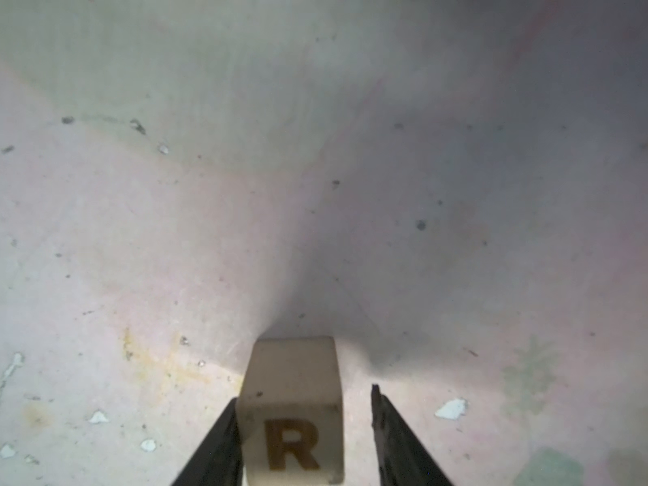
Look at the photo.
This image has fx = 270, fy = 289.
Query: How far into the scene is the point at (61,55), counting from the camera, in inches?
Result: ~2.8 inches
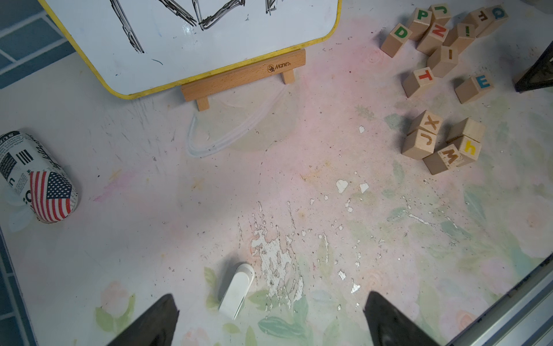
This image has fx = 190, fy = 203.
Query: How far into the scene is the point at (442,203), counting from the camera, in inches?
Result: ~11.8 inches
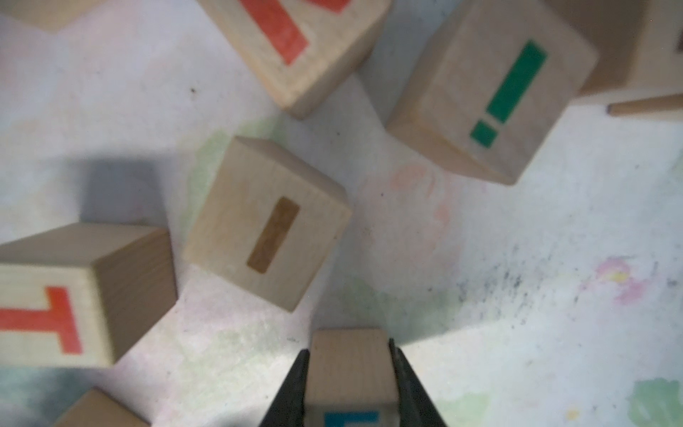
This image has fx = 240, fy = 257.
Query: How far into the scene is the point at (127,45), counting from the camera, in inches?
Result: ~2.7 inches
